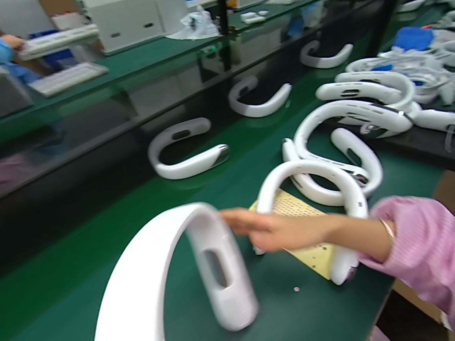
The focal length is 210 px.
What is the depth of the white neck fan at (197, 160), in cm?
58.2
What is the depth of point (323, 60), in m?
0.895
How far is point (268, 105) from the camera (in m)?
0.720
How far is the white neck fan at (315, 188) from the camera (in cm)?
47.5
